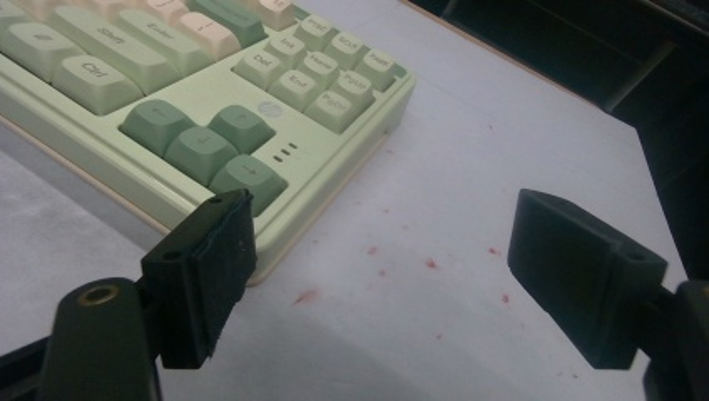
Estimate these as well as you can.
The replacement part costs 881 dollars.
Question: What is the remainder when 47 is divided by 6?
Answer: The remainder when 47 is divided by 6 is 5.

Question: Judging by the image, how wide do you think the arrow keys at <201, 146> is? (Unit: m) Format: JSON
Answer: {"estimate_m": 0.016}

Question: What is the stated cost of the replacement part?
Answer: The stated cost of the replacement part is 881 dollars.

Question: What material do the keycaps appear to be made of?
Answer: The keycaps appear to be made of plastic.

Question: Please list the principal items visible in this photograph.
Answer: A keyboard, two dark gripper jaws and a pale, flat surface

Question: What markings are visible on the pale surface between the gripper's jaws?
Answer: Small, scattered reddish specks

